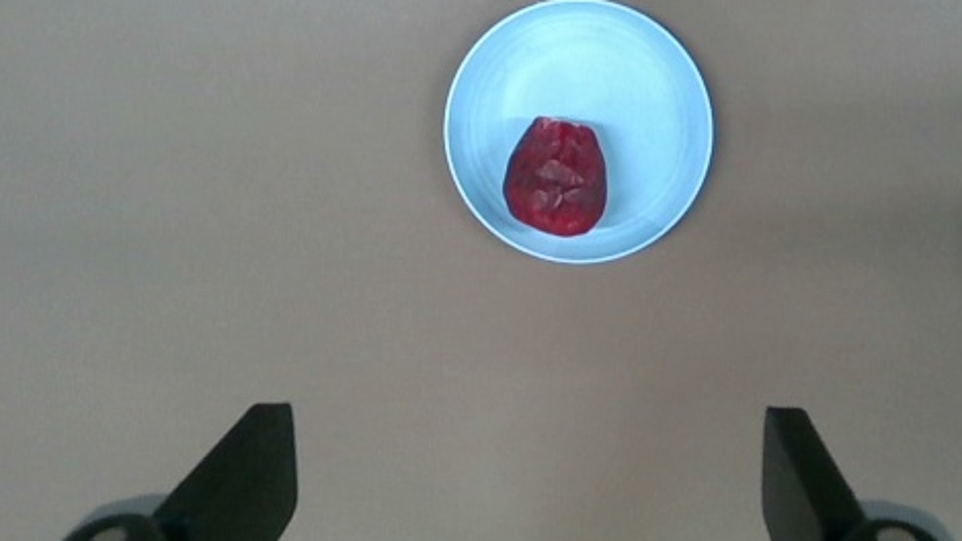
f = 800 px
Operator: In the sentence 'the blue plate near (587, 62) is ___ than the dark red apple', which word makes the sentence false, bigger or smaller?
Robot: smaller
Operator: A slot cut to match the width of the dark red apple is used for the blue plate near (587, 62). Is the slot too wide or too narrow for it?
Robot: too narrow
